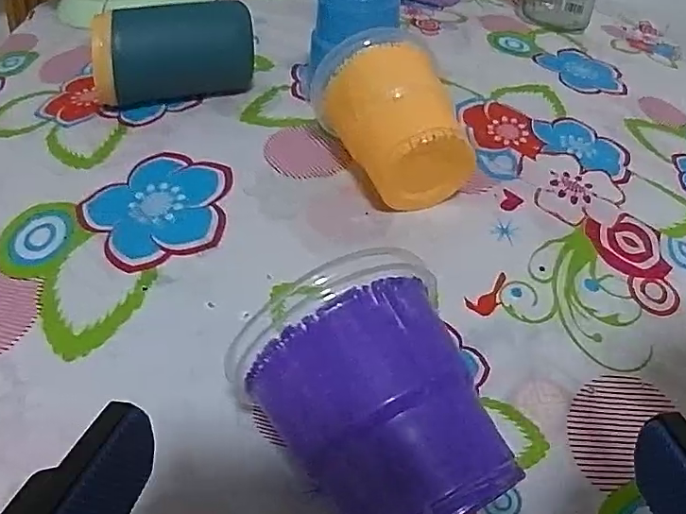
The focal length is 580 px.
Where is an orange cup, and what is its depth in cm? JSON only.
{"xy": [376, 91], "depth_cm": 28.8}
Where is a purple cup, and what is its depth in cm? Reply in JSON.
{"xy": [350, 364], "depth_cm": 15.7}
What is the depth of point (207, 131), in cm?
34.6
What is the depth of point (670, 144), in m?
0.40
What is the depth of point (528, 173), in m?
0.35
